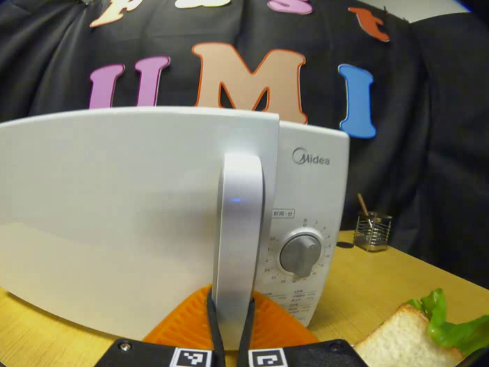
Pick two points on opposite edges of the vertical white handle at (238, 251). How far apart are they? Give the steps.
Physical span ≈ 2.2 cm
Opposite edges: (216, 250), (257, 253)
Span in pixels = sqrt((257 - 216)^2 + (253 - 250)^2) = 41 px
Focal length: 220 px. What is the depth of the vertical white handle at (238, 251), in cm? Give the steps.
Depth = focal length * physical span / span in pixels = 220 * 2.2 / 41 = 11.8 cm
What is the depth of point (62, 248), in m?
0.140
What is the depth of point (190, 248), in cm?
14.6
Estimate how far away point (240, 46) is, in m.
0.542
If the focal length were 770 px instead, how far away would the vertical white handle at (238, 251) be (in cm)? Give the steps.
Depth = focal length * physical span / span in pixels = 770 * 2.2 / 41 = 41.3 cm
